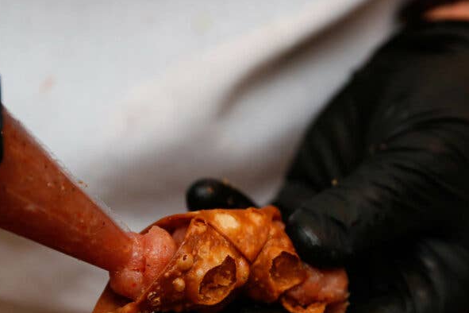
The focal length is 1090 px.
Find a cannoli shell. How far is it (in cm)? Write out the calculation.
Location: (217, 267)
Opposite edges: (98, 301), (293, 248)
Size in pixels = √((293 - 98)² + (301 - 248)²) = 202 px
Actual size ≈ 8.5 cm
Depth = focal length × actual size / size in pixels = 1090 × 8.5 / 202 = 45.9 cm
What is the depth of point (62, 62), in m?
0.510
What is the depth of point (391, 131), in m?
0.496
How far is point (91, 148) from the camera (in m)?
0.503
